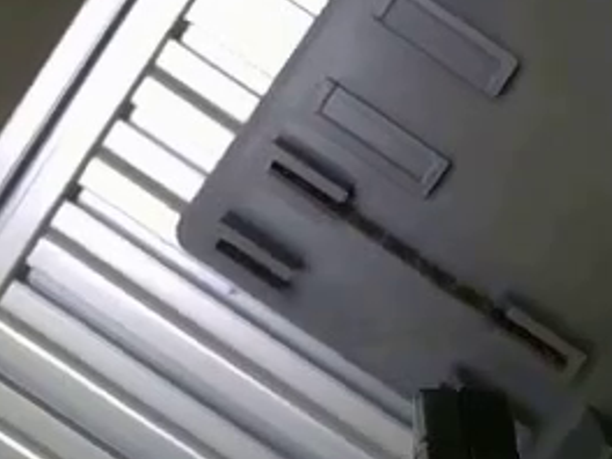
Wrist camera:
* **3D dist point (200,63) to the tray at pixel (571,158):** 153 millimeters
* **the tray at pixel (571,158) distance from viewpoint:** 353 millimeters
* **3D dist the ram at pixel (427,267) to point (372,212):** 31 millimeters
